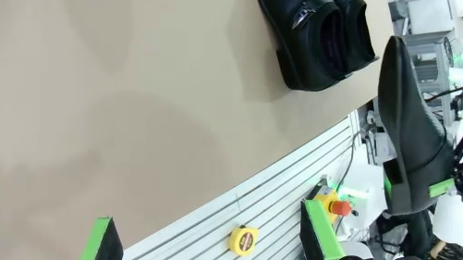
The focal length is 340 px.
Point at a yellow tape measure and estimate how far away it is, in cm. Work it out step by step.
Position in the image: (244, 240)
Opposite edges: (240, 256), (243, 225)
Span in the image = √((243 - 240)² + (256 - 225)²) = 31 px
True span ≈ 6.3 cm
Distance from the camera = focal length · true span / span in the image = 340 · 6.3 / 31 = 69.1 cm
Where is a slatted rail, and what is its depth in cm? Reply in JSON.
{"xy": [277, 218], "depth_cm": 73.8}
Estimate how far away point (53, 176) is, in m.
0.312
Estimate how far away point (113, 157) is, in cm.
35.4
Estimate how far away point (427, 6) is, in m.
3.150
